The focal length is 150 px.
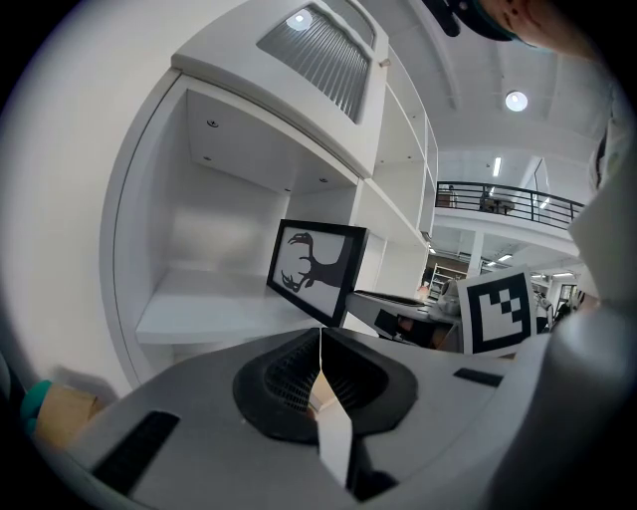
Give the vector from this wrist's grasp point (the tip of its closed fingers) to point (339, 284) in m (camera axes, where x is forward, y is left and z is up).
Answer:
(0.092, -0.019, 0.012)

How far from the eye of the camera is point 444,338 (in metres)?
0.091

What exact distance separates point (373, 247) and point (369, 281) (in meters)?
0.208

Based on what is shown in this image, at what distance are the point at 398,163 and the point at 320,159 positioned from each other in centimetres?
59.5

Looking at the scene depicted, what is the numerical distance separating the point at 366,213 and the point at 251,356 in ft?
1.468

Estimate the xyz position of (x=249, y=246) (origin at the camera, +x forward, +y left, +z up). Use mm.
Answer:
(364, 183, 21)

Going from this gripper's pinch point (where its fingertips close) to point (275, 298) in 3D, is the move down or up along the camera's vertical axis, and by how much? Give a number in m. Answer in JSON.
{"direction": "down", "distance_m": 0.030}

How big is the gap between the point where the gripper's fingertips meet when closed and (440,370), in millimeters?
79

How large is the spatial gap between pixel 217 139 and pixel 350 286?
0.276 m

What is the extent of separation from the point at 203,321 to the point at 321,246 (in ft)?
0.620

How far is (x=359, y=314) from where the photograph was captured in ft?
0.552

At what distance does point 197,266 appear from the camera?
0.288 m

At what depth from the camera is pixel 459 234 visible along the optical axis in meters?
4.062

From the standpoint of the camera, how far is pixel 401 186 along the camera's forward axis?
562 mm

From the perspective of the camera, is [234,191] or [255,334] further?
[234,191]

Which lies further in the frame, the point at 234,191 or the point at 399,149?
the point at 399,149

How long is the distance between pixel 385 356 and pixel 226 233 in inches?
14.84

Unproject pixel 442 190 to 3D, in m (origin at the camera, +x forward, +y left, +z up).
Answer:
(3.822, -3.927, 2.058)

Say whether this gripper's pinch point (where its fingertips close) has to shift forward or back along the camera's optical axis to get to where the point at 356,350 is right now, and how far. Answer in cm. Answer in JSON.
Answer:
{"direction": "back", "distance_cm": 3.7}

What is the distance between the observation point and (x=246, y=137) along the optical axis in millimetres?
151

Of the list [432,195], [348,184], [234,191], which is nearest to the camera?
[348,184]

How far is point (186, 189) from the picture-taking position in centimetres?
24.0

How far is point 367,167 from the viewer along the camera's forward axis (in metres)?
0.218

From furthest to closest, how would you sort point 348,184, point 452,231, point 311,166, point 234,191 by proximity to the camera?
point 452,231 → point 234,191 → point 348,184 → point 311,166

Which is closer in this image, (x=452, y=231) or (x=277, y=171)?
(x=277, y=171)

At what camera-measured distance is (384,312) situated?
0.141m

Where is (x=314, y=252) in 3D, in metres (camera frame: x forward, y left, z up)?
(0.239, 0.010, 0.003)
